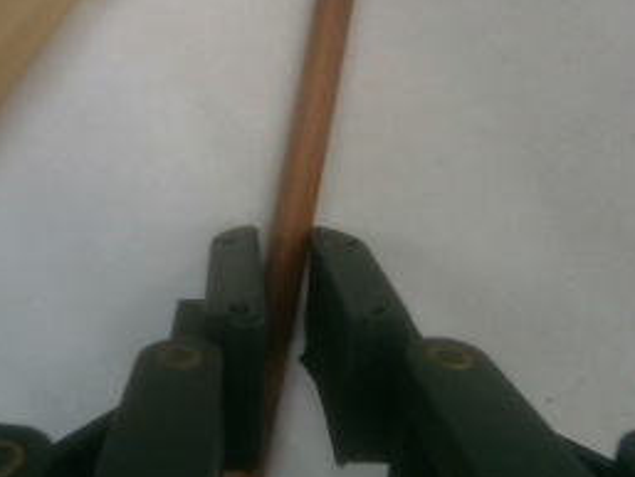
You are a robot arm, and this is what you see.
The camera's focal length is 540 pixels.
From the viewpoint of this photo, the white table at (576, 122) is 0.12 metres away.
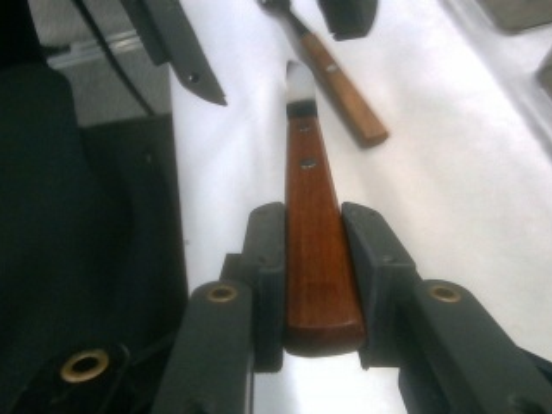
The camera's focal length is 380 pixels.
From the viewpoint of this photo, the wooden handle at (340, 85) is 0.24 metres away.
